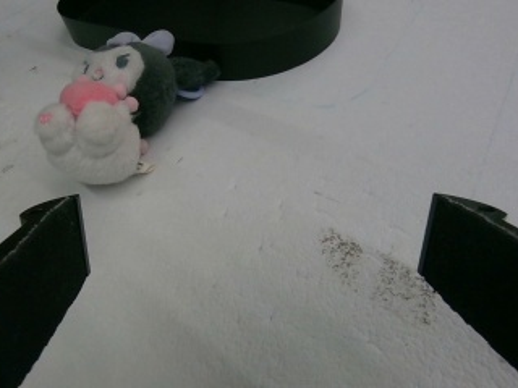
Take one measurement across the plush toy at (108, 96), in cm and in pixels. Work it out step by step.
Actual size ≈ 5.7 cm
Opposite edges: (75, 73), (156, 130)
Size in the image = √((156 - 75)² + (130 - 73)²) = 99 px
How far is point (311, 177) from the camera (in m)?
0.190
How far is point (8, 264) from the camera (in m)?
0.062
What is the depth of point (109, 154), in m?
0.186
